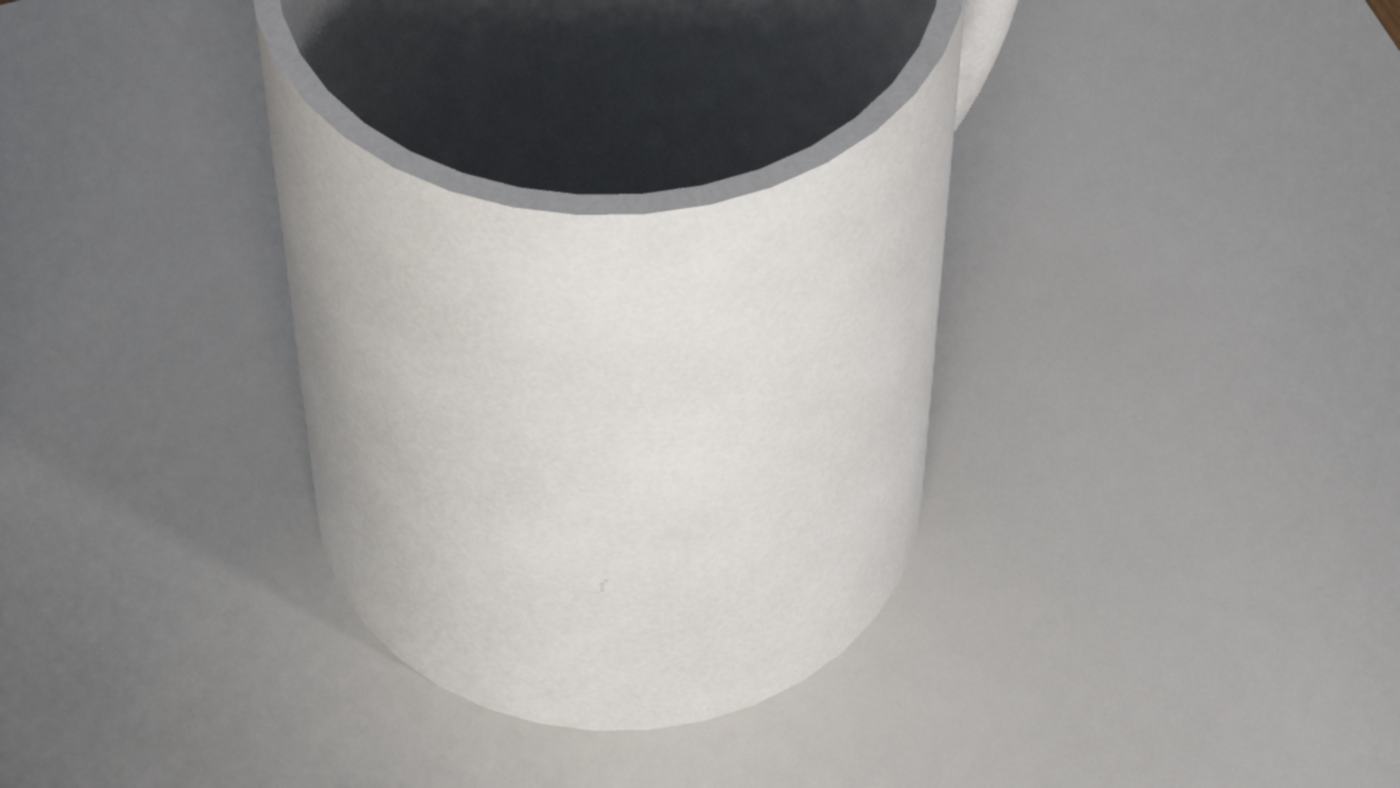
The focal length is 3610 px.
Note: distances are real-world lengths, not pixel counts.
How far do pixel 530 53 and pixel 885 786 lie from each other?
0.11 metres

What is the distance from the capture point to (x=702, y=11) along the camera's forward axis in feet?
1.56

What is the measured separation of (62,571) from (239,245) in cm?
6.2

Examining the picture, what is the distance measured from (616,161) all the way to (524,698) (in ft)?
0.27

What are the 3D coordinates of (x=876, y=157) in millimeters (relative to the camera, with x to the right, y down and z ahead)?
(20, -26, 402)

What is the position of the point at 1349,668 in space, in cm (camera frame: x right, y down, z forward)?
(8.5, 3.6, 47.3)

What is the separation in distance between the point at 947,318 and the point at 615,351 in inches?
4.45

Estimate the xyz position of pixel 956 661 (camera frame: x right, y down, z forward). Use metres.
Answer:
(0.034, 0.035, 0.474)

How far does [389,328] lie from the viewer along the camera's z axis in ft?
1.37

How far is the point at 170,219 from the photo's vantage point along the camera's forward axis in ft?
1.72

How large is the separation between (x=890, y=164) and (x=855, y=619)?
86 mm

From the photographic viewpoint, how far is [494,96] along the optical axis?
48.4 centimetres

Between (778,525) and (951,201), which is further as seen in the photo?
(951,201)

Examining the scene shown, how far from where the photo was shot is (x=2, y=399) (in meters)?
0.50

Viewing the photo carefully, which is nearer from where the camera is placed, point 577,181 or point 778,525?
point 778,525

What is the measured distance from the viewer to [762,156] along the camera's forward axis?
491mm

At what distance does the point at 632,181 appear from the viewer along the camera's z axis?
1.650 feet

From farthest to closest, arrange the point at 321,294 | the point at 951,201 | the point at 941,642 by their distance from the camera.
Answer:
the point at 951,201
the point at 941,642
the point at 321,294

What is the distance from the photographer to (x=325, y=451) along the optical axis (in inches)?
18.00

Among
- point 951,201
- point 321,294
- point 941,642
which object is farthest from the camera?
point 951,201

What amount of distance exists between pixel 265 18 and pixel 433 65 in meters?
0.07

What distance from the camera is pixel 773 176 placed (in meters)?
0.39
